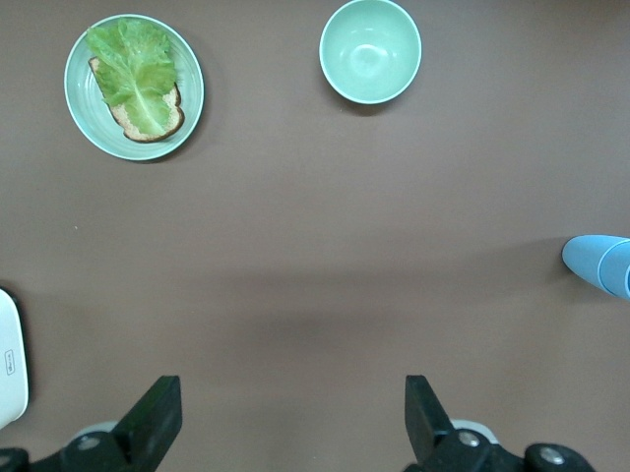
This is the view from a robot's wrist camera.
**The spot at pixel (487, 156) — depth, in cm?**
Somewhere near 57.2 cm.

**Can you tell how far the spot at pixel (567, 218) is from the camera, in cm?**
Its depth is about 58.4 cm.

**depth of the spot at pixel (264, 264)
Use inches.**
It's 23.6 in away.

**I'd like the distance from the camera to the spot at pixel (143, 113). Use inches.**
Roughly 20.8 in.

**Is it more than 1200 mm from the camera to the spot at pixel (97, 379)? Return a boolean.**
False

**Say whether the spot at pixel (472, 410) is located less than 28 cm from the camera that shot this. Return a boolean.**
False

